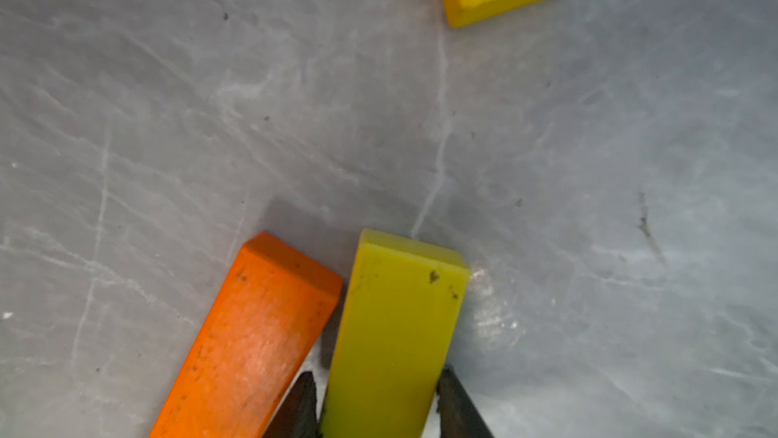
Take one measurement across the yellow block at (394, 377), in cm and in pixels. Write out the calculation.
Real size: about 2.9 cm
Edges: (331, 362), (435, 388)
Size in pixels = sqrt((435 - 331)^2 + (388 - 362)^2) = 107 px
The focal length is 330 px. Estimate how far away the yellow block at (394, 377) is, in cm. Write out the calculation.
Distance from the camera = focal length * real size / size in pixels = 330 * 2.9 / 107 = 8.9 cm
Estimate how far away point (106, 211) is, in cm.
9.8
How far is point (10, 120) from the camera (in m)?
0.094
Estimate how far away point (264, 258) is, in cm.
8.5
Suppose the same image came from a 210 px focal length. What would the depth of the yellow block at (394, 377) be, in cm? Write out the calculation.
Distance from the camera = focal length * real size / size in pixels = 210 * 2.9 / 107 = 5.7 cm
